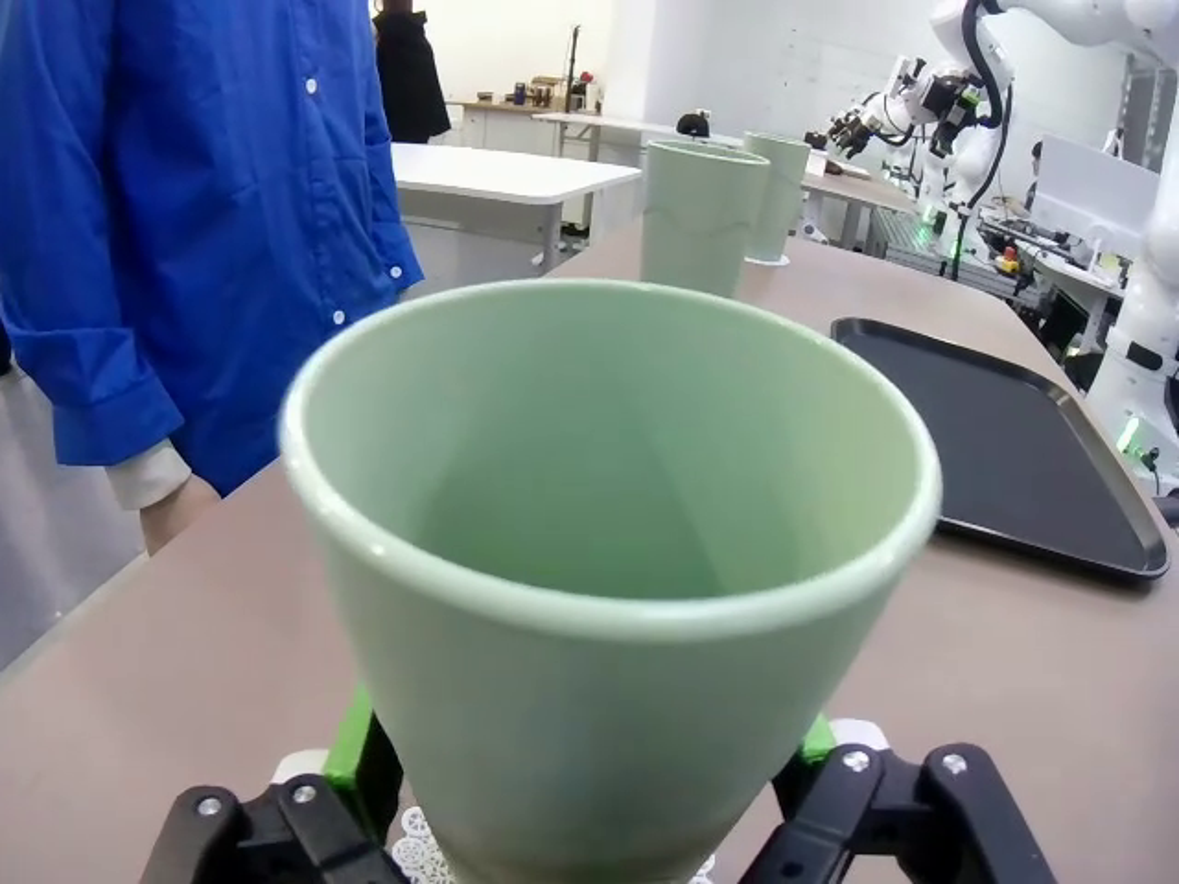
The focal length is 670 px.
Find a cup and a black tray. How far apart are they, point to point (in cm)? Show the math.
Cup: pixel (706, 188), depth ≈ 40.8 cm
Black tray: pixel (1038, 487), depth ≈ 39.7 cm
Offset across the image ≈ 31.1 cm
Depth offset = 40.8 − 39.7 = 1.1 cm
Total distance = √(offset across the image² + depth offset²) = √(31.1² + 1.1²) = 31.1 cm
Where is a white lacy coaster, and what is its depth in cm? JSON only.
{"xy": [419, 857], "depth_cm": 17.1}
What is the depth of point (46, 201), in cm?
33.5
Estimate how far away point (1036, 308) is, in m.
1.892
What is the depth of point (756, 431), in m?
0.115
